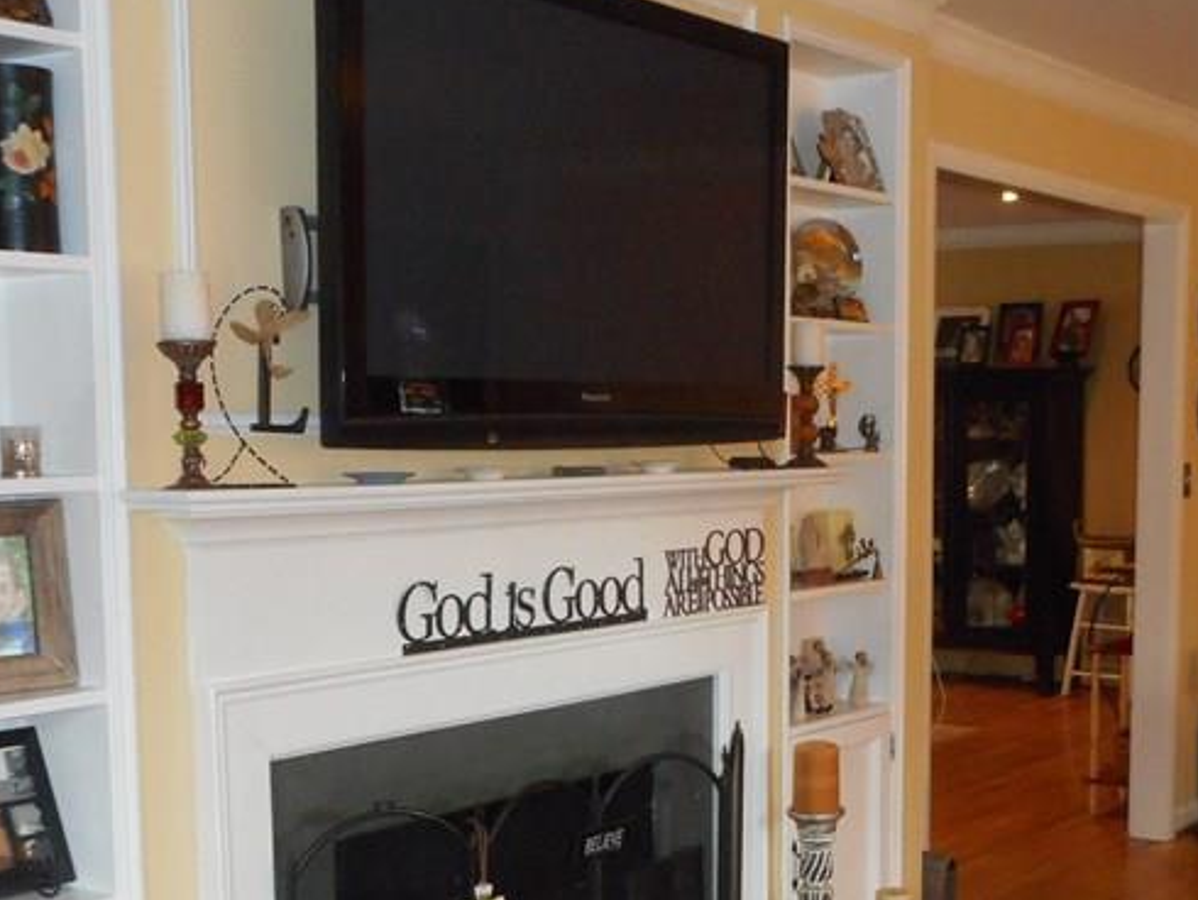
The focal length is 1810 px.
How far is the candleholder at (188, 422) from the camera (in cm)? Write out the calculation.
Opposite edges: (185, 338), (192, 490)
True size ≈ 21.7 cm
Apparent size = sqrt((192 - 185)^2 + (490 - 338)^2) = 152 px
Depth = focal length * true size / apparent size = 1810 * 21.7 / 152 = 258.4 cm
